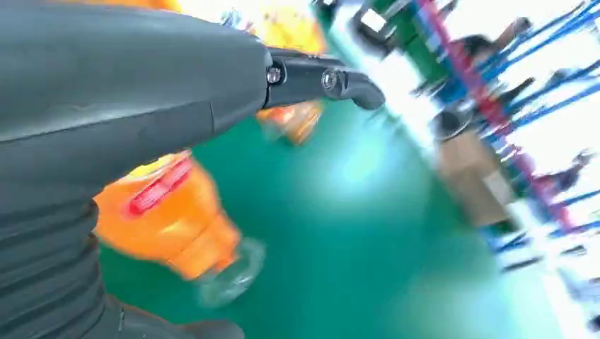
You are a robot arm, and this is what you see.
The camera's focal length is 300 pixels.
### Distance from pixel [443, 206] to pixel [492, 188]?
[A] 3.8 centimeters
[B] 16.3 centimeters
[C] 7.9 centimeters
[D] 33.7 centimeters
B

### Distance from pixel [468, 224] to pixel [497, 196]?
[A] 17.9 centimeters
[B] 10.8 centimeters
B

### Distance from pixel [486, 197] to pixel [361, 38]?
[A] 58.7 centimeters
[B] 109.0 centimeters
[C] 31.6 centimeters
A

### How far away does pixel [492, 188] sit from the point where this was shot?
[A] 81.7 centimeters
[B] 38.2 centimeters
A

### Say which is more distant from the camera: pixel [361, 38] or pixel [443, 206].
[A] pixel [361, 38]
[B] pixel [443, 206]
A

